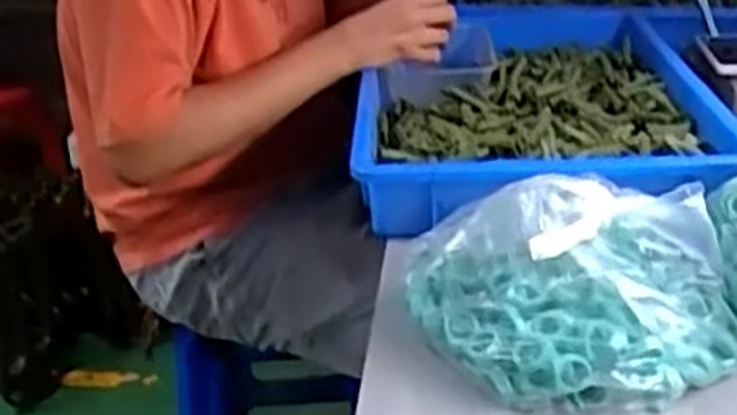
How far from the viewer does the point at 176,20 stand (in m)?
1.140

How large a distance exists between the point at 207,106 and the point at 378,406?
0.520 m

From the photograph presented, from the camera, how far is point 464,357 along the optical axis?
2.314 ft

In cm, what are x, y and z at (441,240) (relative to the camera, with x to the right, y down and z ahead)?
(5.8, 2.6, 78.7)

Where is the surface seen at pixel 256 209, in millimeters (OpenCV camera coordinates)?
(-132, 2, 1168)

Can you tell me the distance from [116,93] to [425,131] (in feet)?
1.167

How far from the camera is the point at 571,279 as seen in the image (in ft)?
2.328

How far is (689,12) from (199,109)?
28.11 inches

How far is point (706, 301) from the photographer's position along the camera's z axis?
0.724m

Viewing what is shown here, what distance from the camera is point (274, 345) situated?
4.156ft

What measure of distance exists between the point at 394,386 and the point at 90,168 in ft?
2.315

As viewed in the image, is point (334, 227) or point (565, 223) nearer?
point (565, 223)

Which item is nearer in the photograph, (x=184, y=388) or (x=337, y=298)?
(x=337, y=298)

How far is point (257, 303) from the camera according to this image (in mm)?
1207

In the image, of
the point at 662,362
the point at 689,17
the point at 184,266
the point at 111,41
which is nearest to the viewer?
the point at 662,362

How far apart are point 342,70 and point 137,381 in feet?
3.784

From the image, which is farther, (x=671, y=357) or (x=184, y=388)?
(x=184, y=388)

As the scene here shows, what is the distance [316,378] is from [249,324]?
1.850ft

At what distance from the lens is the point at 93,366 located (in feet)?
6.953

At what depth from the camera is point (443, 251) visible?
2.530ft

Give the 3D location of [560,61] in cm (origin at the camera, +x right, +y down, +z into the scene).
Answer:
(24.2, -18.4, 124.2)

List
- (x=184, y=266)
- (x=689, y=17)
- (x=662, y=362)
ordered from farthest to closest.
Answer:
(x=689, y=17) → (x=184, y=266) → (x=662, y=362)

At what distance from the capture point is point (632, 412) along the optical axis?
0.671 m
